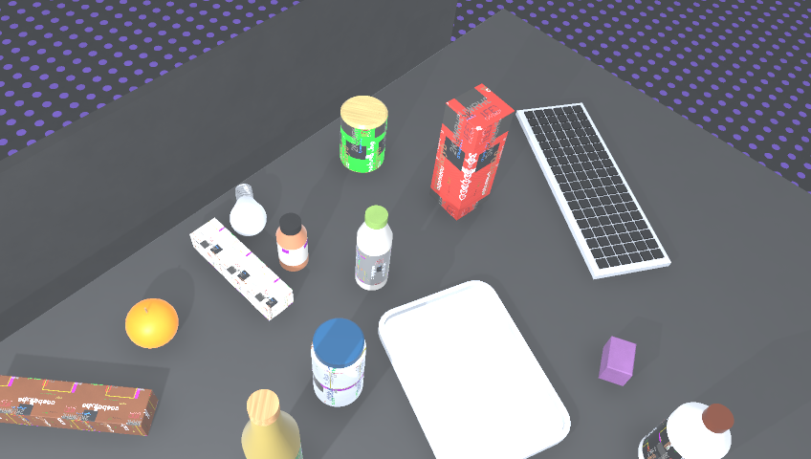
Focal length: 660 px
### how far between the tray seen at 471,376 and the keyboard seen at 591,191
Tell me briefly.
roughly 39.2 centimetres

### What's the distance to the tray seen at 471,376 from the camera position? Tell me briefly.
The tray seen at 471,376 sits about 90.0 centimetres away.

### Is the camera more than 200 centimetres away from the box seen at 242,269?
No.

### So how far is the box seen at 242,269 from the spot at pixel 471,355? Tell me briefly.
Somewhere around 34.3 centimetres.

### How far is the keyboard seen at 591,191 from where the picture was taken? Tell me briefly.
I'd say 109.4 centimetres.

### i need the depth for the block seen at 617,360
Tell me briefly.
I'd estimate 89.3 centimetres.

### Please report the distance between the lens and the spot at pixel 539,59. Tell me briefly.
I'd say 130.7 centimetres.

